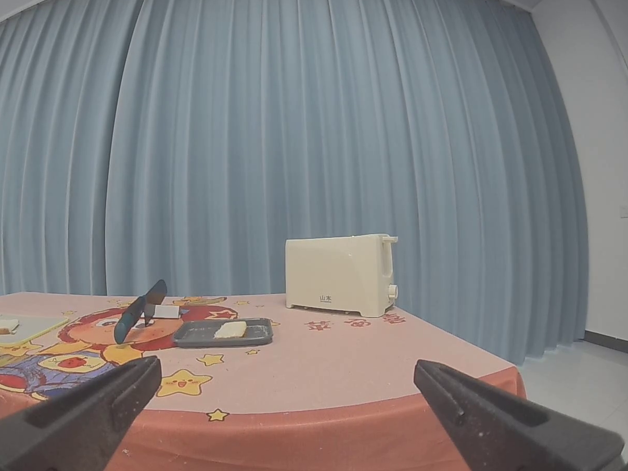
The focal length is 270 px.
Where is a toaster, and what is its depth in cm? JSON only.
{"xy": [347, 272], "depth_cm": 52.6}
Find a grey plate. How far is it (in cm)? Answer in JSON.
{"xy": [194, 334], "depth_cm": 40.7}
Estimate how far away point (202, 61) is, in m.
1.312
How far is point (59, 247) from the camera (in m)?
1.226
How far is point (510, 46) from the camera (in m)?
1.423
